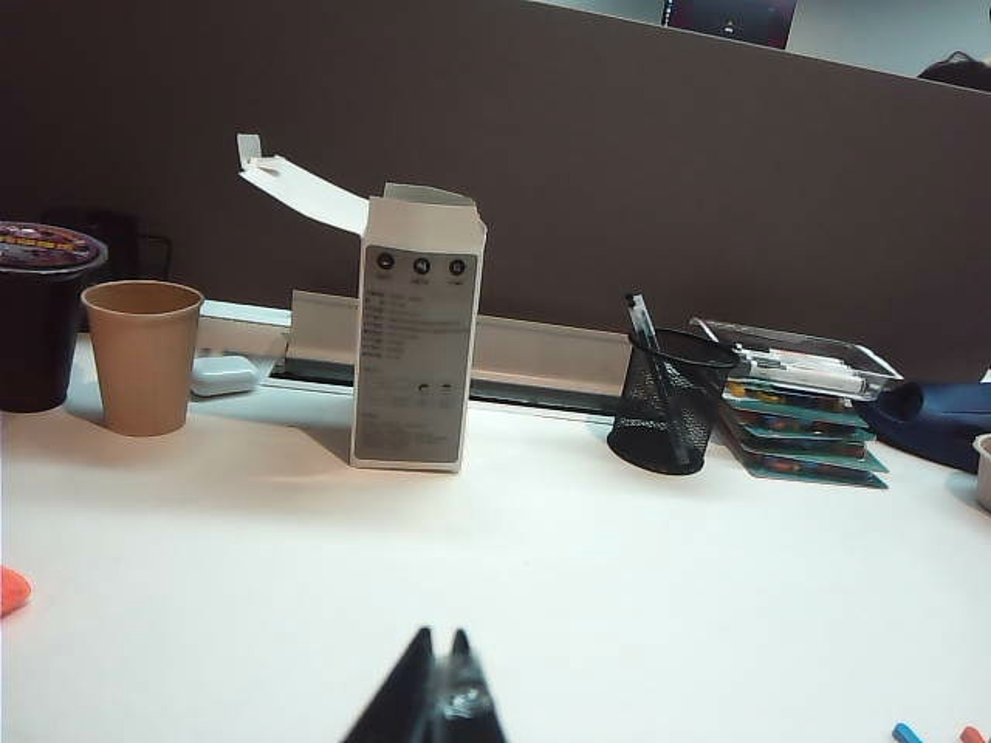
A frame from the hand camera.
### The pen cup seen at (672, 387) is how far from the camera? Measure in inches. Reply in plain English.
The pen cup seen at (672, 387) is at a depth of 22 in.

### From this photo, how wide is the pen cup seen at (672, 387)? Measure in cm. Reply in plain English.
Side to side, the width of the pen cup seen at (672, 387) is about 8 cm.

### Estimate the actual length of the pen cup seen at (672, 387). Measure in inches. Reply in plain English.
Measured along its longest side, the pen cup seen at (672, 387) is about 5 in.

